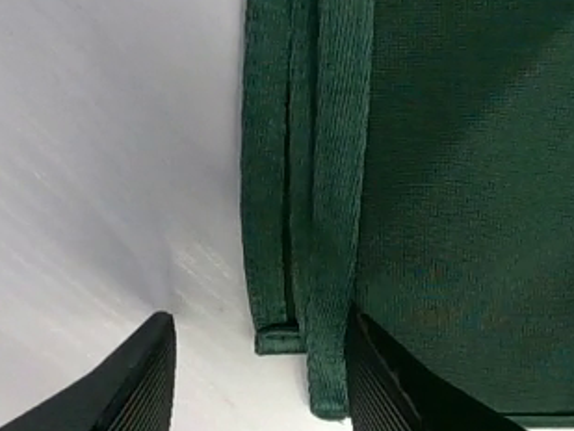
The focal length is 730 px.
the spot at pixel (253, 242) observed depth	14.2 centimetres
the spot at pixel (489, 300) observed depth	15.2 centimetres
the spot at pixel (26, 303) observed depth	15.4 centimetres
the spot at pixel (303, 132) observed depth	13.0 centimetres
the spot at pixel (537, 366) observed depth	16.4 centimetres
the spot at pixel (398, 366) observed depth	11.2 centimetres
